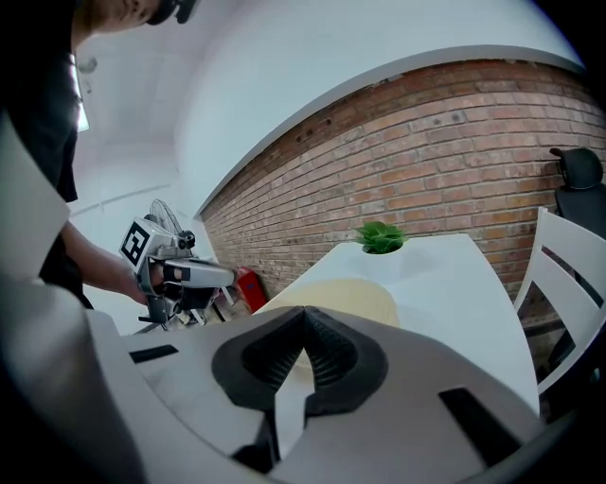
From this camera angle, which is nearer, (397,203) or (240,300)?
(397,203)

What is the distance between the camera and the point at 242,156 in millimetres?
832

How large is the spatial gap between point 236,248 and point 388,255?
1752 mm

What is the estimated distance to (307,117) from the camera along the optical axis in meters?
0.64

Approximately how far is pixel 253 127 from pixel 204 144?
0.80m

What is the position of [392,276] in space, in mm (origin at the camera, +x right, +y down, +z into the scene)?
(227, 97, 332)

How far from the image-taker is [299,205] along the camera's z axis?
0.88 metres

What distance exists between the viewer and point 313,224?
2.827 feet

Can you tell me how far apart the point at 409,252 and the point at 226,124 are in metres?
1.36

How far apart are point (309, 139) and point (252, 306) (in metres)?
1.63

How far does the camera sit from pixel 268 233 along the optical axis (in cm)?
117.4

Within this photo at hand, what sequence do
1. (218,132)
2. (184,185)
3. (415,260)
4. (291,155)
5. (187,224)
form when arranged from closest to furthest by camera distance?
(415,260) → (291,155) → (218,132) → (184,185) → (187,224)

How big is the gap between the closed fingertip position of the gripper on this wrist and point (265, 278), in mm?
1495

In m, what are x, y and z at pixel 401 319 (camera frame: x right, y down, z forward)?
(0.192, 0.158, 0.229)

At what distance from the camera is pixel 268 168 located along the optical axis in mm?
926

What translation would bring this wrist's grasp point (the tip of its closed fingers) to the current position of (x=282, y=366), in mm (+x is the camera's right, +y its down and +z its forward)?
(-8, 32, -30)

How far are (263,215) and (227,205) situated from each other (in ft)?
2.15

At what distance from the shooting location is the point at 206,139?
3.362ft

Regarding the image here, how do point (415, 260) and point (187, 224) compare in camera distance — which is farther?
point (187, 224)

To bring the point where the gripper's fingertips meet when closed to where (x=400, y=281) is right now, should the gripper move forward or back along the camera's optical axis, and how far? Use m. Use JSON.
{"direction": "forward", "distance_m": 0.227}

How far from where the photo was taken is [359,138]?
54.5 cm

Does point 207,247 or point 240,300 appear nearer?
point 240,300

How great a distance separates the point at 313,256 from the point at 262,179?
67.7cm

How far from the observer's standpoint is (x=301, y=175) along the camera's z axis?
794mm

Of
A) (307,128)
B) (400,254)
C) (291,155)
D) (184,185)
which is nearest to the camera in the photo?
(400,254)

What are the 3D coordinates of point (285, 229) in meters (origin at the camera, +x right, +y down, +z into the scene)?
(-0.138, -0.073, 1.026)

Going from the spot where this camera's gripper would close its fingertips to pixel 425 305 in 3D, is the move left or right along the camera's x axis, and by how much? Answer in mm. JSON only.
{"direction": "right", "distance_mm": 258}
